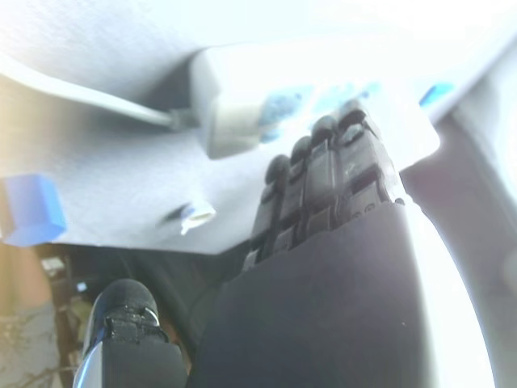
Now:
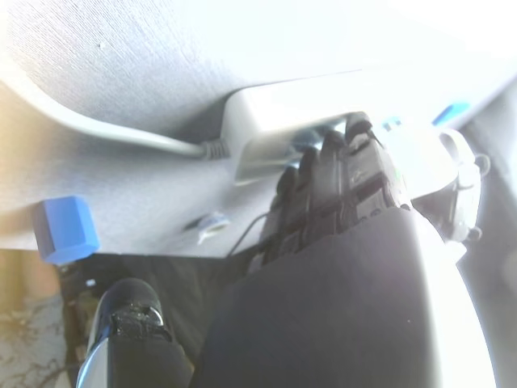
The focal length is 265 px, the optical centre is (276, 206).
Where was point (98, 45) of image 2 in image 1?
out of view
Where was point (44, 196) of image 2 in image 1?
[4, 173]
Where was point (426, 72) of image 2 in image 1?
[405, 43]
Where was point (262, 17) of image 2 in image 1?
out of view
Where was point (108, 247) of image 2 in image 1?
[85, 237]
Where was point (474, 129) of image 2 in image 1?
[459, 115]
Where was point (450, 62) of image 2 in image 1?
[428, 34]
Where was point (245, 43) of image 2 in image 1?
out of view
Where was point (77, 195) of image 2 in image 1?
[41, 173]
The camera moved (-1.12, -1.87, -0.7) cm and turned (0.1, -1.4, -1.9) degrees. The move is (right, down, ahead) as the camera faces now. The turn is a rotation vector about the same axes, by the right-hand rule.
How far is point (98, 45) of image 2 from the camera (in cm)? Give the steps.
Same point in image 1: out of view, so can't triangulate
Estimated depth ≈ 9.3 cm
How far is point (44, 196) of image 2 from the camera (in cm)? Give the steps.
Same point in image 1: (4, 173)
Lens distortion: too large to triangulate
Estimated depth ≈ 16.5 cm
